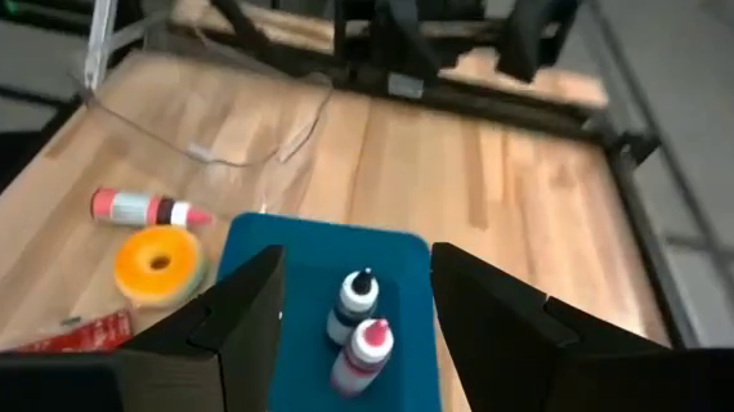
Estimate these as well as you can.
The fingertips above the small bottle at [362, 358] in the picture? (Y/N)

Y

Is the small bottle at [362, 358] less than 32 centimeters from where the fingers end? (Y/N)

Y

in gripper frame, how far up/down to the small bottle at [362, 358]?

down: 15.6 centimeters

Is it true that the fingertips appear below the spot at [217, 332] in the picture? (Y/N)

N

